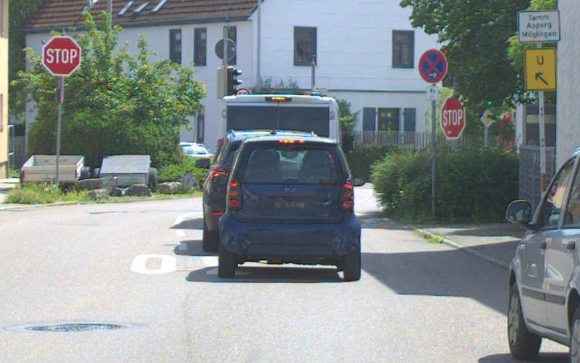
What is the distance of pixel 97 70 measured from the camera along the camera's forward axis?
51.2m

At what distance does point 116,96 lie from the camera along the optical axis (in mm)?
58266

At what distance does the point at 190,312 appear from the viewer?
19181 mm

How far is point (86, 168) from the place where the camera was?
55.1 m

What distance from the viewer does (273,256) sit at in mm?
24424

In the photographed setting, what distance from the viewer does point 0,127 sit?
199ft

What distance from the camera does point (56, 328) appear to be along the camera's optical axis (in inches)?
700

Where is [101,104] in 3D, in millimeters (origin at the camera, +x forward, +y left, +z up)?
(58544, 4846, 1975)

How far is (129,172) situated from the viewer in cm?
5505

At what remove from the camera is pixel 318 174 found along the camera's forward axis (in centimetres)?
2424

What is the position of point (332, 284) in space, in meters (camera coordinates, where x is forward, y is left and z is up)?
(23.71, -0.44, -1.06)

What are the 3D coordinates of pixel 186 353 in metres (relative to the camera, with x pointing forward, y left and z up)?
(15.78, 0.72, -1.18)
